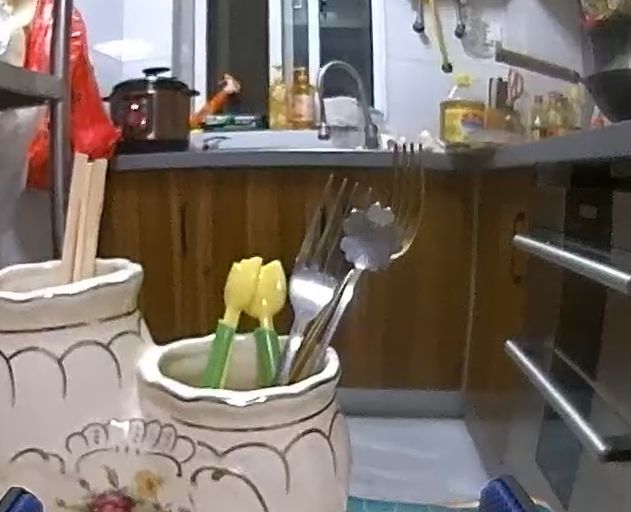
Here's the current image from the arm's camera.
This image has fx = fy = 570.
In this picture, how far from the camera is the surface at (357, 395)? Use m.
Its depth is about 1.66 m.
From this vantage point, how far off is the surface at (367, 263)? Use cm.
Estimated at 25 cm.
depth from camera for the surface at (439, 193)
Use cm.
I'd estimate 158 cm.
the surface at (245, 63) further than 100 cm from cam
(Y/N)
Y
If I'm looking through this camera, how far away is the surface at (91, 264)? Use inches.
Maybe 10 in.
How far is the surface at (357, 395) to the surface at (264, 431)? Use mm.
That's roughly 1522 mm.
